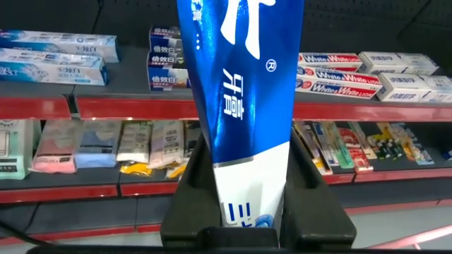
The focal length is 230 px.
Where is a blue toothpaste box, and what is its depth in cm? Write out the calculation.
Location: (32, 66)
Edge pixels: (53, 82), (54, 53)
Size in the image = √((54 − 53)² + (82 − 53)²) = 29 px
Real size ≈ 4.9 cm
Depth = focal length × real size ÷ size in the image = 230 × 4.9 ÷ 29 = 38.9 cm
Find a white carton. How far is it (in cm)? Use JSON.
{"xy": [344, 62], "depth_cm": 53.0}
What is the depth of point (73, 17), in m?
0.543
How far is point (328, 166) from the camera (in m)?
0.900
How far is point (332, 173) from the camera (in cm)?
89.2
